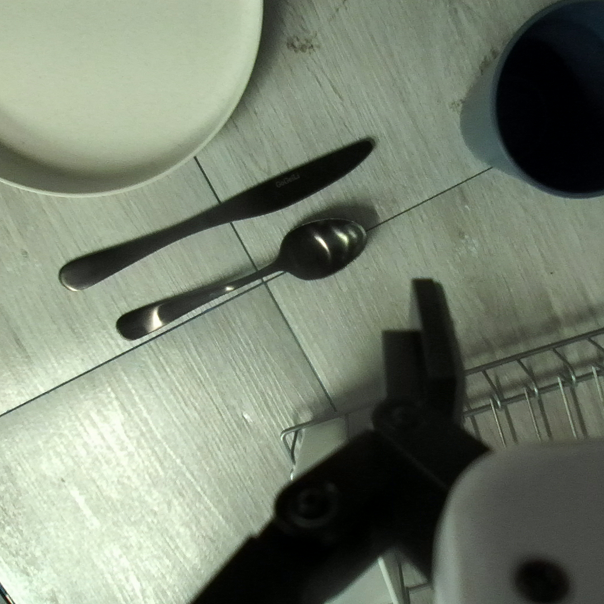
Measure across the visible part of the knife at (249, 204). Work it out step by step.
True size ≈ 23.7 cm
Edges: (62, 282), (367, 155)
Size in pixels = sqrt((367 - 62)^2 + (282 - 155)^2) = 330 px
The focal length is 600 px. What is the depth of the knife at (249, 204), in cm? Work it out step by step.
Distance = focal length * true size / size in pixels = 600 * 23.7 / 330 = 43.1 cm
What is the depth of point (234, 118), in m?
0.415
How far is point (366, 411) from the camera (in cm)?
45.9
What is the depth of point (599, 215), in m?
0.434
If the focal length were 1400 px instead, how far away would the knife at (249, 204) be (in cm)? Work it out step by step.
Distance = focal length * true size / size in pixels = 1400 * 23.7 / 330 = 100.5 cm
